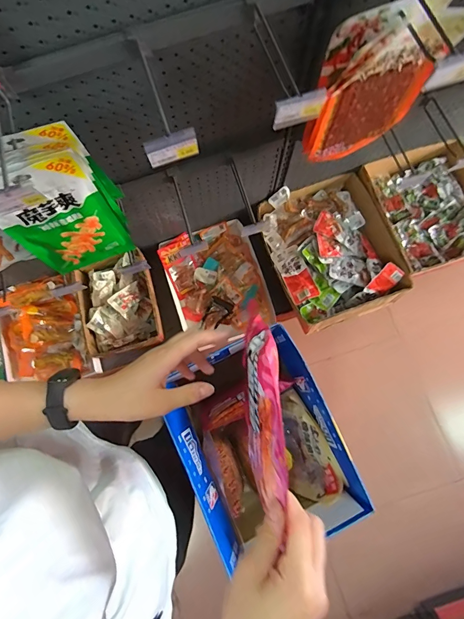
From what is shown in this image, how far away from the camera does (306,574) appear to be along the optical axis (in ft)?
0.888

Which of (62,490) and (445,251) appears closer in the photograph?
(62,490)

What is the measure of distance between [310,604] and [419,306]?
3.982 feet

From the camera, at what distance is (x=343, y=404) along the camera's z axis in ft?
4.279

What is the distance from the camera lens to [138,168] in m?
0.760

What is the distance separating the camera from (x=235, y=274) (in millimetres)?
1134

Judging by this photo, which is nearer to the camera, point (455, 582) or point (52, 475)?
point (52, 475)

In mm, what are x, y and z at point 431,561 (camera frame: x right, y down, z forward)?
(626, 793, 1193)

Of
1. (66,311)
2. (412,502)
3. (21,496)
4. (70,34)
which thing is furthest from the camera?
(412,502)

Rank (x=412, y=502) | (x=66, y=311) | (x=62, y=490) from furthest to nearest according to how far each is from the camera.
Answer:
1. (x=412, y=502)
2. (x=66, y=311)
3. (x=62, y=490)

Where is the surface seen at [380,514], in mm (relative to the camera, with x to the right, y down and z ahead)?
(492, 681, 1249)

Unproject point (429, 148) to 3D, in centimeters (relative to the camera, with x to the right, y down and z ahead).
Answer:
(61.4, -50.4, 112.1)

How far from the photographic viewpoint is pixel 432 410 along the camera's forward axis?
1.258m

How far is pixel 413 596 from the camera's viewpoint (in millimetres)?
1140

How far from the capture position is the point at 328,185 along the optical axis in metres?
1.134

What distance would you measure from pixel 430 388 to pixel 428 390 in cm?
1.1

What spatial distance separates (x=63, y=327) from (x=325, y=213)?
2.961ft

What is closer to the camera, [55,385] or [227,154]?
[55,385]

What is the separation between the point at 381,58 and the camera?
53.0 cm

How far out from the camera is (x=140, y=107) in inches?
24.11

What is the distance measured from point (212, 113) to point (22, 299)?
837 mm

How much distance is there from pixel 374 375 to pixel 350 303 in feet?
1.147

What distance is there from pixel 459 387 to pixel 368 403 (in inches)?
11.61
